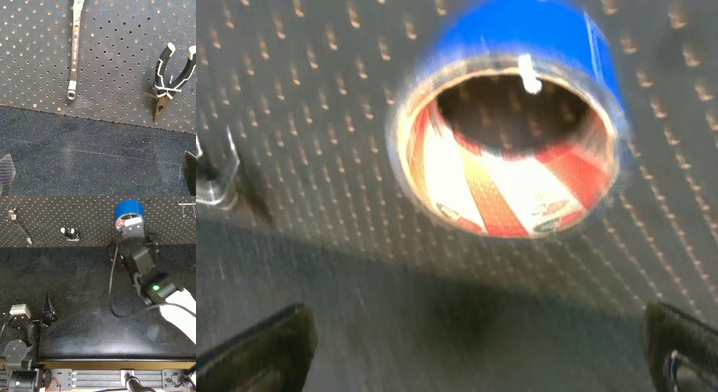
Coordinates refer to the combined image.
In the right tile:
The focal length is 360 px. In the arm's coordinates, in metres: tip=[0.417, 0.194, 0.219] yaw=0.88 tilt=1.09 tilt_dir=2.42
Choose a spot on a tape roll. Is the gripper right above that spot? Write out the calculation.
Tape roll: at (507, 120)
Spot straight below the gripper: (460, 391)
Gap right in the picture ≈ 0.012 m
Gap up in the picture ≈ 0.094 m
Picture right, in the arm's axes = (cos(yaw), sin(yaw)) = (cos(0.88), sin(0.88)) = (0.637, 0.771)
Picture up, in the arm's axes = (-sin(yaw), cos(yaw)) = (-0.771, 0.637)
Move = gap right × picture right + gap up × picture up = 0.012 × (0.637, 0.771) + 0.094 × (-0.771, 0.637) = (-0.065, 0.069) m
Goal = tip + move = (0.417, 0.194) + (-0.065, 0.069) = (0.352, 0.263) m
Length of the move = √((-0.065)² + 0.069²) = 0.095 m
Lined up (within 0.02 m)? 0.095 ≥ 0.02, so no
